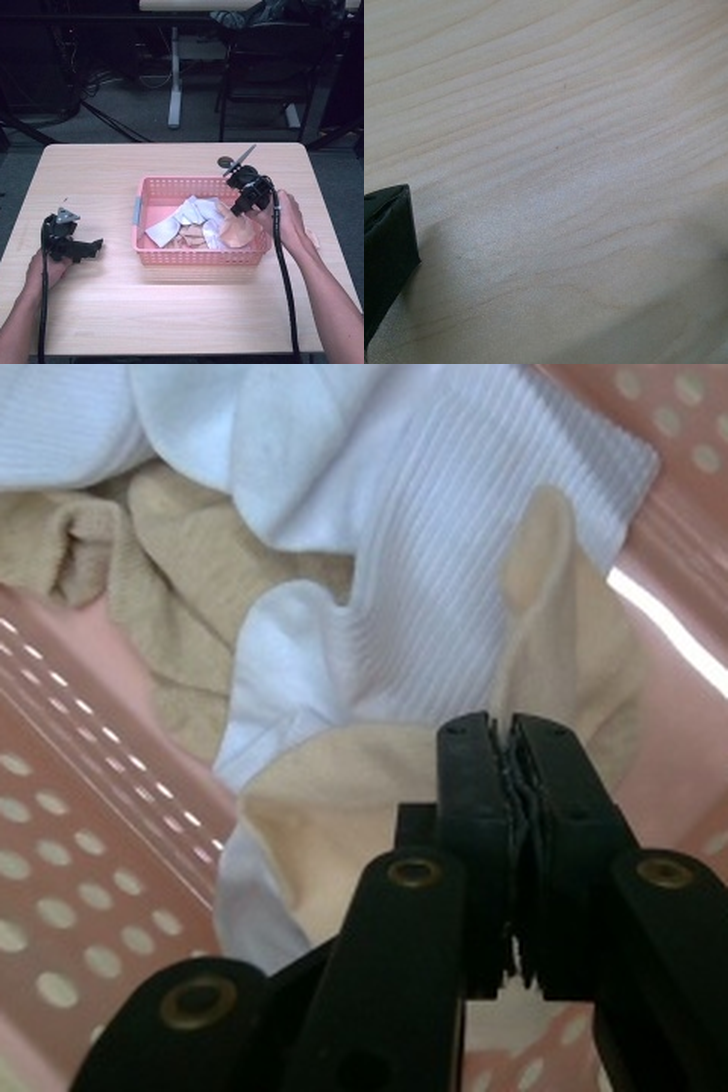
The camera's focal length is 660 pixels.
[INFO] the tan ribbed sock at x=164, y=563 depth from viewpoint: 18.7 centimetres
[INFO] closest to lens, point x=563, y=823 or point x=420, y=683: point x=563, y=823
[INFO] lens-to-white ribbed sock at x=408, y=471 distance: 17.5 centimetres
[INFO] proximity winner point x=386, y=917 vs point x=144, y=951: point x=386, y=917
[INFO] viewer distance to point x=71, y=544: 20.3 centimetres
